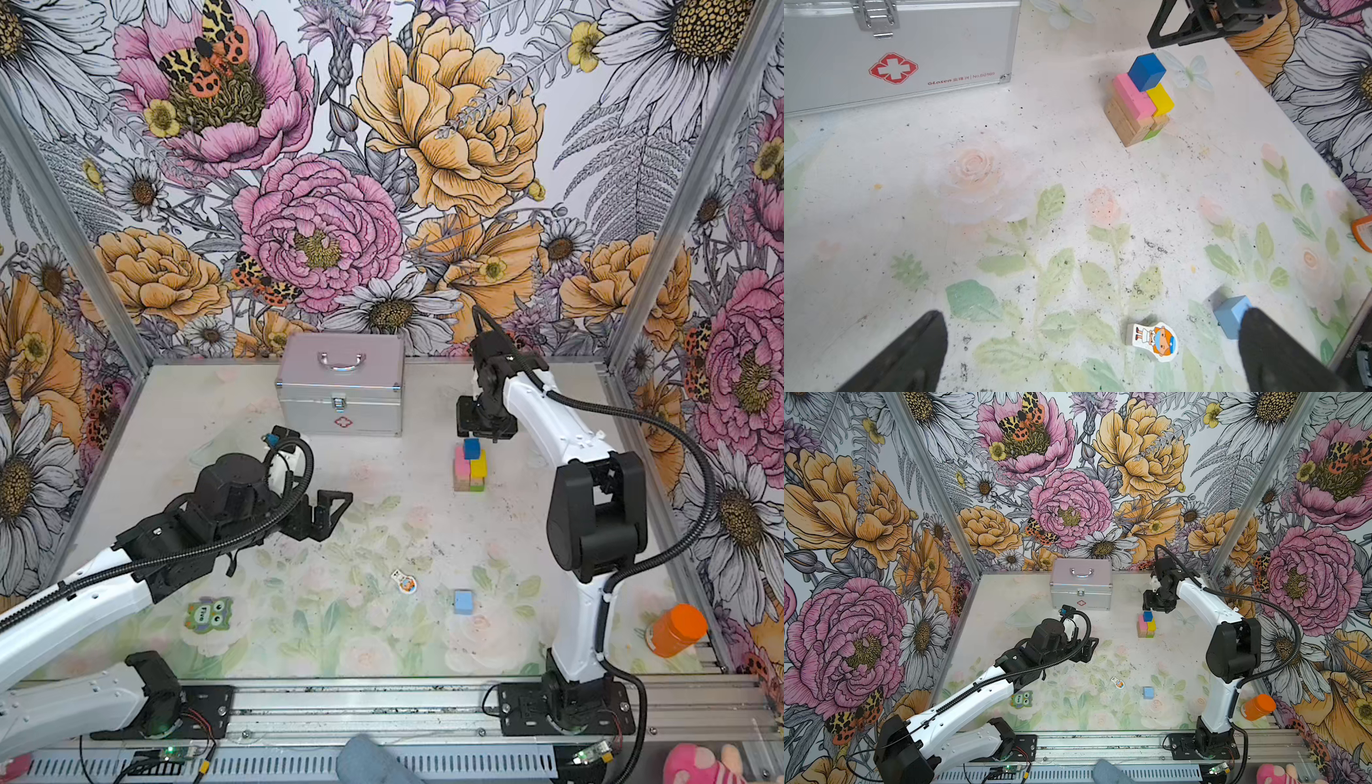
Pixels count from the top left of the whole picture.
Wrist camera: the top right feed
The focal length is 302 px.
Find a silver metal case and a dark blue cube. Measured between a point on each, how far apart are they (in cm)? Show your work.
Silver metal case: at (838, 14), depth ≈ 23.6 cm
Dark blue cube: at (1146, 71), depth ≈ 36.6 cm
Offset in the image plane ≈ 26.2 cm
Depth offset = 36.6 − 23.6 = 13.0 cm
Total distance = √(offset in the image plane² + depth offset²) = √(26.2² + 13.0²) = 29.2 cm
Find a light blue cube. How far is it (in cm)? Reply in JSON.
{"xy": [1229, 315], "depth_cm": 32.6}
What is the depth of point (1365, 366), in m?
0.36
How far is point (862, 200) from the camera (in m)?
0.28
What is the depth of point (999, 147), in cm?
35.0
